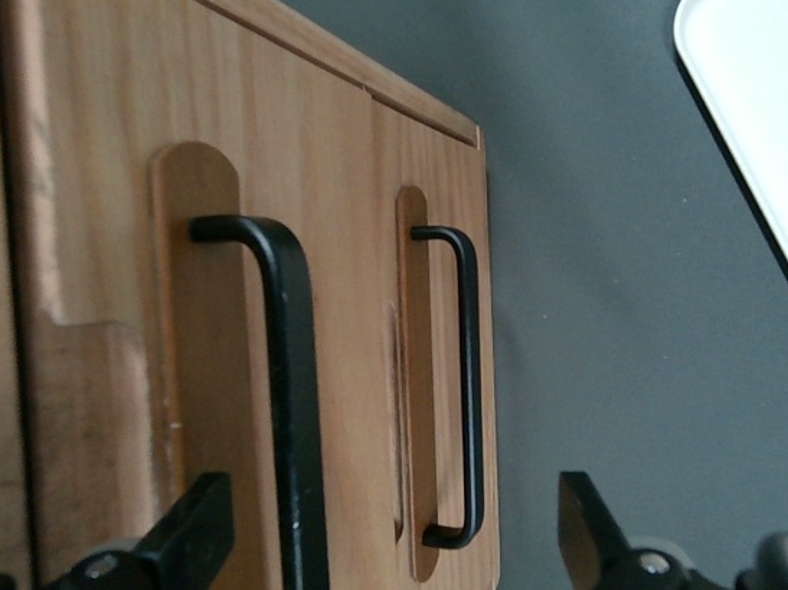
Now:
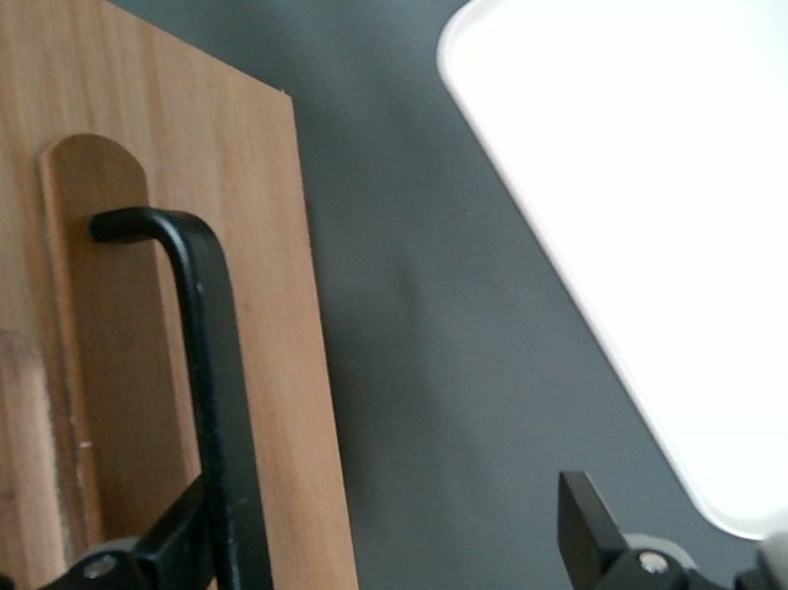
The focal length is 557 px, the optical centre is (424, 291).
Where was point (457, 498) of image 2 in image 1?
[638, 501]
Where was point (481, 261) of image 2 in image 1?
[703, 250]
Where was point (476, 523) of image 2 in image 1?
[657, 530]
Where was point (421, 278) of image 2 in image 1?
[626, 263]
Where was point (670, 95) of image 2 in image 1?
out of view
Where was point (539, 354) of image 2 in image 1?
[760, 359]
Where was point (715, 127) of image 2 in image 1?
out of view
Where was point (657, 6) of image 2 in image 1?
out of view
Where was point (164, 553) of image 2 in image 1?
on the gripper
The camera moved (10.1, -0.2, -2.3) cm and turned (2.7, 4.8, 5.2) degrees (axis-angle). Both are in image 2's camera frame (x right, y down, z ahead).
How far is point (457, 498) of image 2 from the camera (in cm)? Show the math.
Same point in image 1: (638, 501)
Lens distortion: small
Corrected for the turn = (638, 501) rotated by (-2.7, -4.8, -5.2) degrees = (608, 507)
Disparity in x = 608 - 457 = 151 px
Pixels from centre = 608 - 424 = 184 px
Depth = (focal length · move right - pixels from centre · move ahead) / disparity = (557 · 10.1 - 184 · (-2.3)) / 151 = (5625.7 - (-423.2)) / 151 = 6048.9 / 151 = 40.1 cm
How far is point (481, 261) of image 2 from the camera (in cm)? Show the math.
Same point in image 1: (703, 250)
Lens distortion: small
Corrected for the turn = (703, 250) rotated by (-2.7, -4.8, -5.2) degrees = (643, 255)
Disparity in x = 643 - 481 = 162 px
Pixels from centre = 643 - 424 = 219 px
Depth = (focal length · move right - pixels from centre · move ahead) / disparity = (557 · 10.1 - 219 · (-2.3)) / 162 = (5625.7 - (-503.7)) / 162 = 6129.4 / 162 = 37.8 cm
